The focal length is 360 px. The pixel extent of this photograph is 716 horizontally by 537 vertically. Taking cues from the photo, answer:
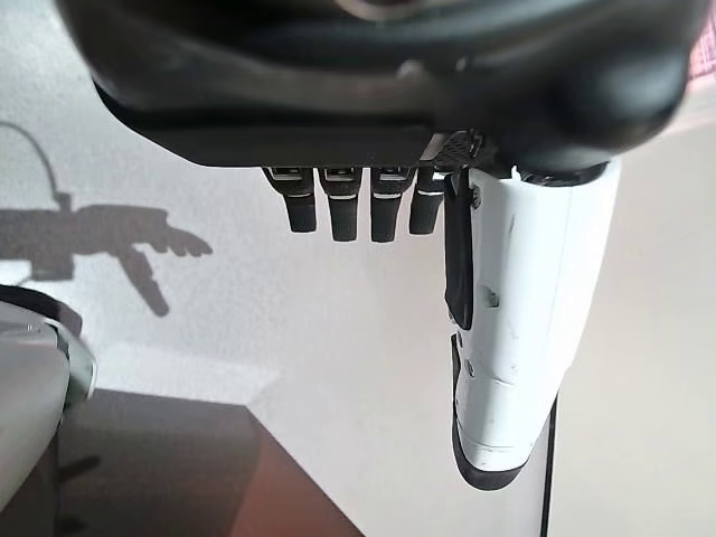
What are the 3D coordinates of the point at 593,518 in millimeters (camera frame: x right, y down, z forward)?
(810, 919, 1297)

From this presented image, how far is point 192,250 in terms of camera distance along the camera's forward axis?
1.959 feet

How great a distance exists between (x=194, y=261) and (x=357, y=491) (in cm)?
64.1

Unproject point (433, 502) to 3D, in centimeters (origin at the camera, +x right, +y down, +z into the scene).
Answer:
(18.8, 68.8, 104.0)

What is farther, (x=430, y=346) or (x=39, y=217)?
(x=430, y=346)

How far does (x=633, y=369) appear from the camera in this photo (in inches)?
56.73

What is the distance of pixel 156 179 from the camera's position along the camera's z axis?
1.843 ft

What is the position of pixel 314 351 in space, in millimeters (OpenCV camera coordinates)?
(-112, 190, 770)

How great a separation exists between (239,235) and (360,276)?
1.043 feet

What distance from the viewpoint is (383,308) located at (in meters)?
0.928

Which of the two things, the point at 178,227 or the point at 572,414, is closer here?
the point at 178,227

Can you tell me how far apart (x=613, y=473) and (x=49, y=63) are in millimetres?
1883

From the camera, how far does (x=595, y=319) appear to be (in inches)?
62.61

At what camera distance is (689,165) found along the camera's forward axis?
1.739 metres

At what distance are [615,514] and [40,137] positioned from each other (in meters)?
1.857

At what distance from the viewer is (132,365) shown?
52.9 cm

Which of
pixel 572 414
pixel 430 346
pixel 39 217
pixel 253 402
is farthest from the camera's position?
pixel 572 414

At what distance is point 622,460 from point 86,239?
1.736m

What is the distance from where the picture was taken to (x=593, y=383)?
4.865 ft

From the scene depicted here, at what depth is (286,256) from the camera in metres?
0.727

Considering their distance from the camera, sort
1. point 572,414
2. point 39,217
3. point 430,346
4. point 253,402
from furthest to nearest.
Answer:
point 572,414 > point 430,346 > point 253,402 > point 39,217

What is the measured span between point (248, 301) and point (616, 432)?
4.856 ft

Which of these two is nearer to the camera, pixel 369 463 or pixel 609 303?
pixel 369 463
